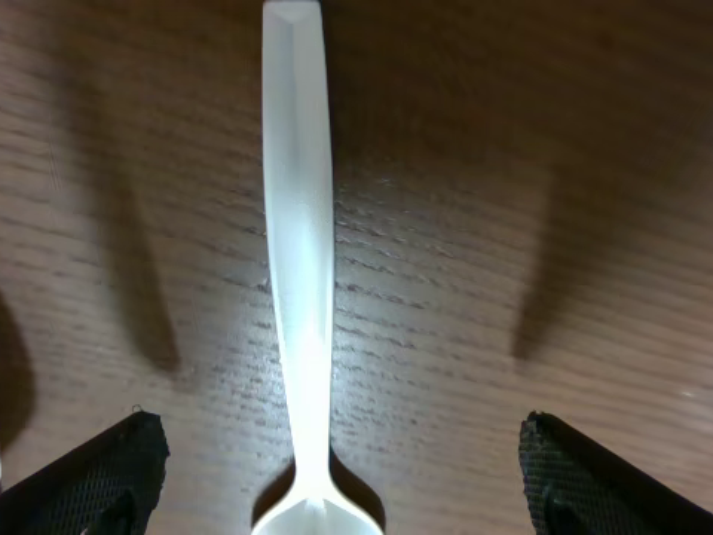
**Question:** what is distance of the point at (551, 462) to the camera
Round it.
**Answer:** 8 cm

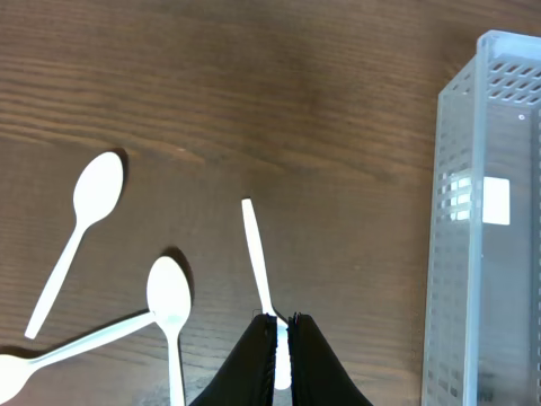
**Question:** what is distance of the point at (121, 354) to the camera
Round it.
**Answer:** 31 cm

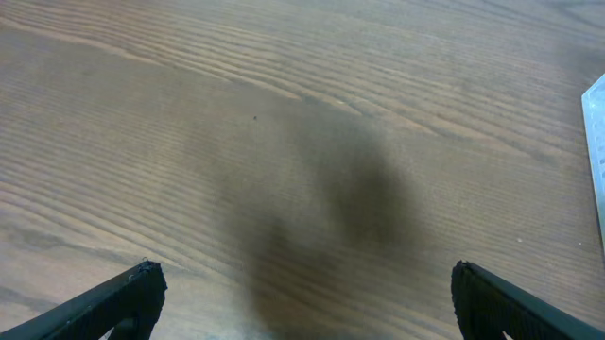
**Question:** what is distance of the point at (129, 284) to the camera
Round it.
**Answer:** 8 cm

